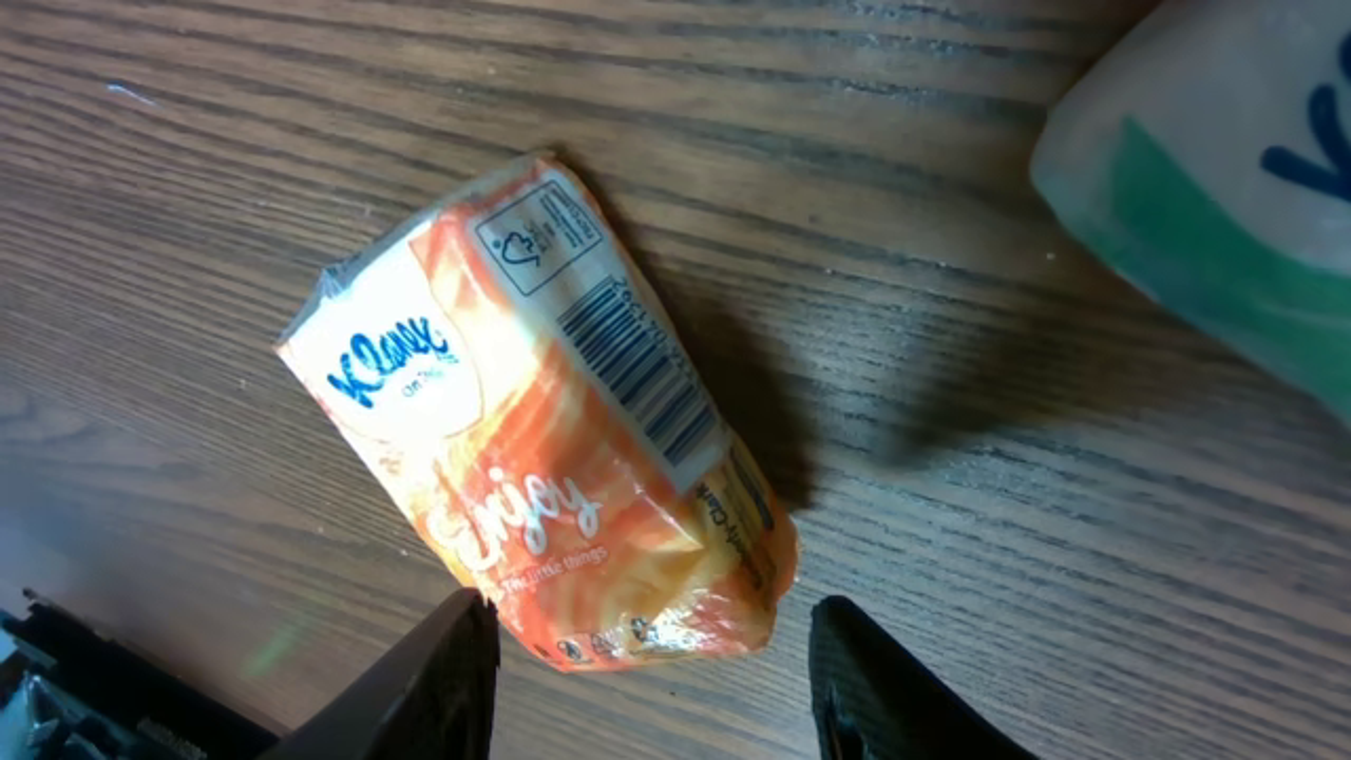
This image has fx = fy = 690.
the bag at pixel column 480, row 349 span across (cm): 7
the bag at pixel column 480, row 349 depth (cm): 9
